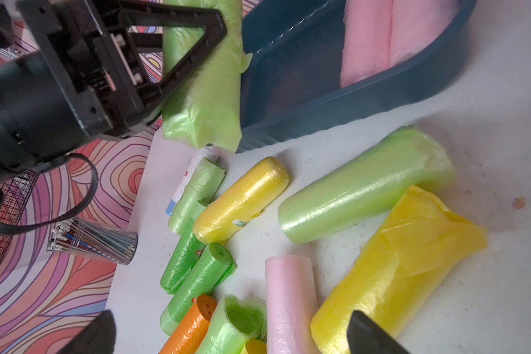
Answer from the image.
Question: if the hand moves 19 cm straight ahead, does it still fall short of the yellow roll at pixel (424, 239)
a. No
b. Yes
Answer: a

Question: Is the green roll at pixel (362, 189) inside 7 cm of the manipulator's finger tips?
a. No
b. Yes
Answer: a

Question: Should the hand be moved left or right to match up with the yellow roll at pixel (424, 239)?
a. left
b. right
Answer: b

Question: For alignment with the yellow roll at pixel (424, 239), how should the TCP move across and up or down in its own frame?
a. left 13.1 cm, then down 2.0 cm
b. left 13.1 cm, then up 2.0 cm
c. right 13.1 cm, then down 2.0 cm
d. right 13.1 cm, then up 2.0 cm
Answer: c

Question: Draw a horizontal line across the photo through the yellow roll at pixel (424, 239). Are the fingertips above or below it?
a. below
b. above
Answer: a

